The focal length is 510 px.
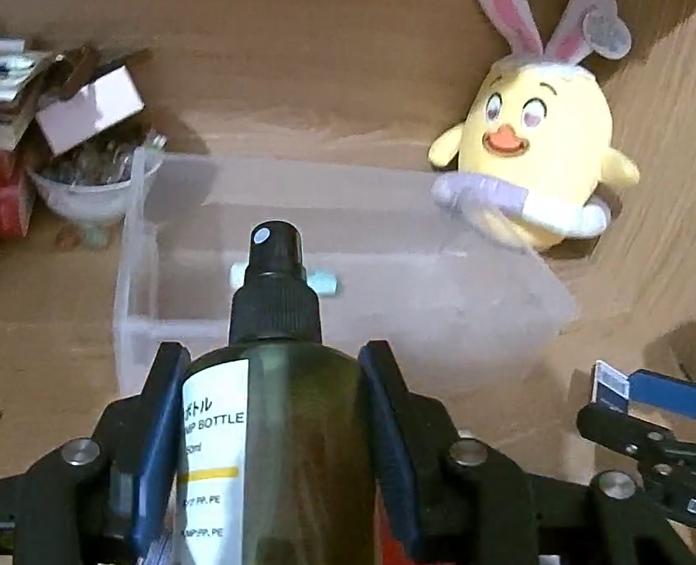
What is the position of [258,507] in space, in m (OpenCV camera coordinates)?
(-0.014, 0.040, 0.082)

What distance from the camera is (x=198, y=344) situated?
0.21 m

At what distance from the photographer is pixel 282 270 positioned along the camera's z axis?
0.12 metres

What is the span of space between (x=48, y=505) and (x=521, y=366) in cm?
29.9

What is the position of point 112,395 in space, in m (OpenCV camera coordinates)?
(-0.125, 0.064, 0.250)

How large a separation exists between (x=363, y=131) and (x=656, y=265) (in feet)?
1.03

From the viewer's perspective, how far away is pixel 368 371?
0.358 ft

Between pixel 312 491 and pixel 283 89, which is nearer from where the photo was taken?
pixel 312 491

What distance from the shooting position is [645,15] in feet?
1.24

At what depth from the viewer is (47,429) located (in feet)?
0.72

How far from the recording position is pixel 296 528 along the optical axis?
8.1 centimetres

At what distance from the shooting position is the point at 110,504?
6.9 centimetres

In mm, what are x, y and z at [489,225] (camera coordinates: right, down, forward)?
(108, -41, 375)

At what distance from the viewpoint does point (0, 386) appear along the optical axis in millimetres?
227

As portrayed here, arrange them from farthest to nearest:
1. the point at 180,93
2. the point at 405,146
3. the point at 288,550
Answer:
the point at 405,146
the point at 180,93
the point at 288,550

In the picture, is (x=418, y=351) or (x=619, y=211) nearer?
(x=418, y=351)

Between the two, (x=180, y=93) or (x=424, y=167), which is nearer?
(x=180, y=93)

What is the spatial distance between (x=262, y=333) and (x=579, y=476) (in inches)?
10.52

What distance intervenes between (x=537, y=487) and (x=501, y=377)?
0.25m

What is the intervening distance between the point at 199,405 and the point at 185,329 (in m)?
0.12

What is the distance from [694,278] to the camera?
38.0 centimetres

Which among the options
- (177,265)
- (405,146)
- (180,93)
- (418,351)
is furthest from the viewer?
(405,146)

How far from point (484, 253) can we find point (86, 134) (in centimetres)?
30.3
